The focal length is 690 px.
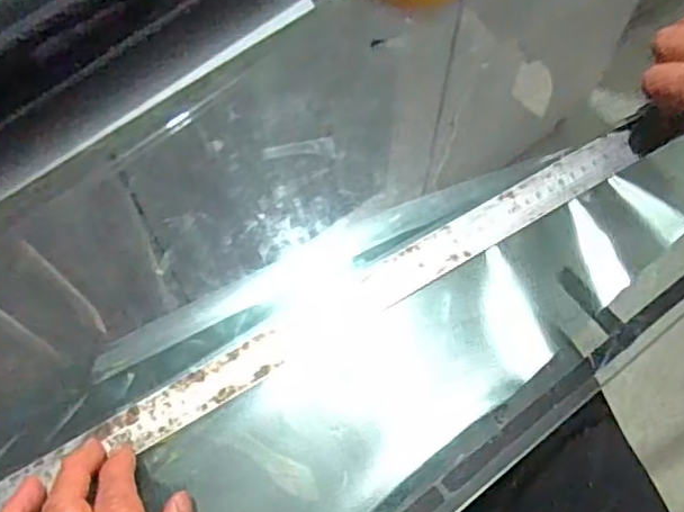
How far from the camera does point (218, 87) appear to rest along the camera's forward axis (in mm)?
533

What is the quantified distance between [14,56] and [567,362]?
42.5 centimetres

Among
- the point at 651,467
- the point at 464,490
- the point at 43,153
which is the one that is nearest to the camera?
the point at 464,490

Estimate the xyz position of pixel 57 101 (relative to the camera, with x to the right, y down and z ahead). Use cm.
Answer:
(-20.2, -10.6, 52.1)

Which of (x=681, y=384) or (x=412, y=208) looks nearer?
(x=412, y=208)

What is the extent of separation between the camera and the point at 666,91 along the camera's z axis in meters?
0.46

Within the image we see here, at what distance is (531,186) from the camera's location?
0.49 m

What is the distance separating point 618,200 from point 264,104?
10.30 inches

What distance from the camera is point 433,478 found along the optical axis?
0.41 metres

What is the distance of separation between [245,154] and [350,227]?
9.3 cm

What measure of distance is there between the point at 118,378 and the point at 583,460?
0.31 metres

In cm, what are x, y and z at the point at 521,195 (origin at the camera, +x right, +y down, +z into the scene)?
(12.5, -4.0, 49.1)

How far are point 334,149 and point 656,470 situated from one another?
969mm

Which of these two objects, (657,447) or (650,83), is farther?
(657,447)

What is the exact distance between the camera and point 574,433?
1.501 ft

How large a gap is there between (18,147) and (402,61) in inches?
11.05

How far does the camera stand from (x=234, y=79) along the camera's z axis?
53.7 cm

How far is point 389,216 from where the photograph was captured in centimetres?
48.7

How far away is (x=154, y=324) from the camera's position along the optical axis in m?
0.45

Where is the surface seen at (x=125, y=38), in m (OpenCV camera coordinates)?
(-0.159, -0.155, 0.543)

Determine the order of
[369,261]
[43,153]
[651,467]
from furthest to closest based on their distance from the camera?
1. [651,467]
2. [43,153]
3. [369,261]

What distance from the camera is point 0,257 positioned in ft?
1.56
